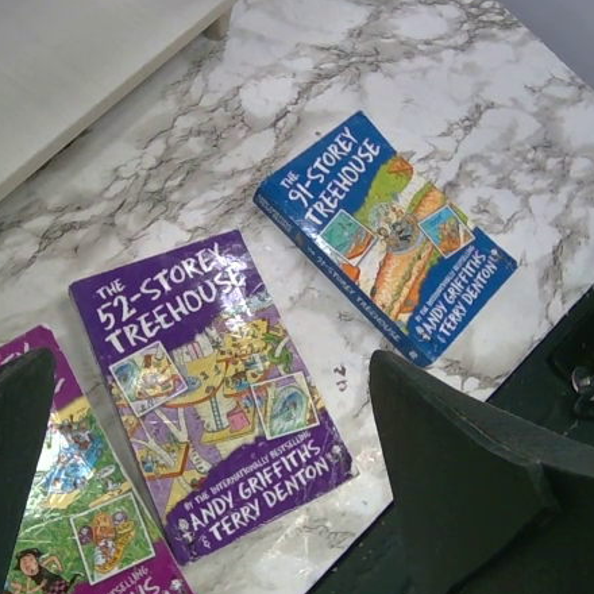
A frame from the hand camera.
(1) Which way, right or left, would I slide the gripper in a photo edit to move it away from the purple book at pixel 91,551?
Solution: right
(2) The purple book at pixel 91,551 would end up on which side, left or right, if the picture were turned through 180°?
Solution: right
